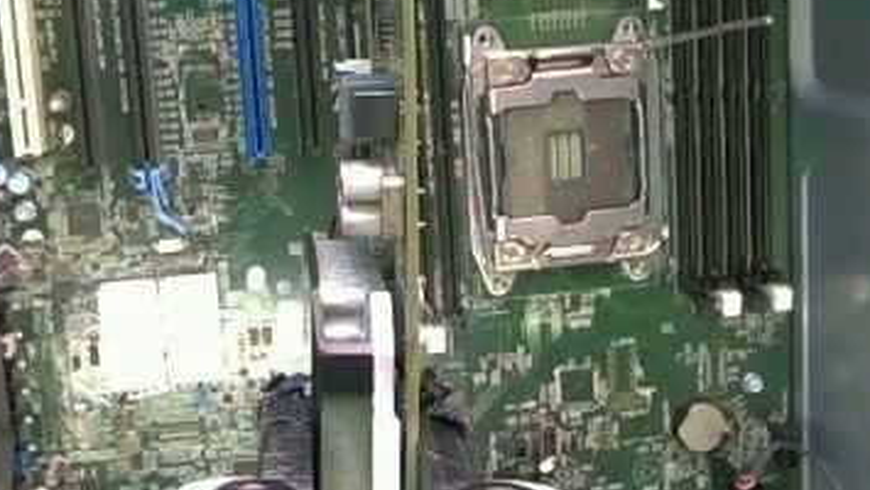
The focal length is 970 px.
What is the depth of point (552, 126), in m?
0.365
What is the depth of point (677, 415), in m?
0.385
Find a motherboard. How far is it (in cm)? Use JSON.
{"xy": [155, 25], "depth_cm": 35.2}
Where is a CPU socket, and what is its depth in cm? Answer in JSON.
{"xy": [557, 118], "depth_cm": 36.5}
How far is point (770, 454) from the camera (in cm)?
38.2
